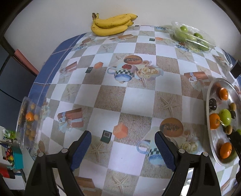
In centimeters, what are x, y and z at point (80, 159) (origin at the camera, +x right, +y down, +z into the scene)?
(-4.2, 5.4, 7.5)

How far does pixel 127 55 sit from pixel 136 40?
0.095 m

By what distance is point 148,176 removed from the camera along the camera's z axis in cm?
14.0

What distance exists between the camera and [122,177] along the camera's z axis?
0.488 ft

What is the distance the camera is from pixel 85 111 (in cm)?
21.5

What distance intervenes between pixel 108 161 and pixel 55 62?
0.516m

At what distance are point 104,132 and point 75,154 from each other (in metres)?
0.120

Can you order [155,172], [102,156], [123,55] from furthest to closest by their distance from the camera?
1. [123,55]
2. [102,156]
3. [155,172]

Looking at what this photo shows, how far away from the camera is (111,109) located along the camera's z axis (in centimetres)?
20.4

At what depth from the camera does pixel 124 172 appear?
0.497 feet

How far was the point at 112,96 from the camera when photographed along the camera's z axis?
0.215m

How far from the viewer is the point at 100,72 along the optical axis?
9.76 inches

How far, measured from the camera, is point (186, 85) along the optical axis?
18.7 cm

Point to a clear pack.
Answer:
(28,118)

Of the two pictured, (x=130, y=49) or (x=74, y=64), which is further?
(x=74, y=64)

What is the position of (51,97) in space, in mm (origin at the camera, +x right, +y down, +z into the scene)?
(-254, -32, 263)

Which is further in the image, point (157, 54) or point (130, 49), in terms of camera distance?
point (130, 49)

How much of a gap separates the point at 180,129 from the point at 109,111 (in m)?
0.160
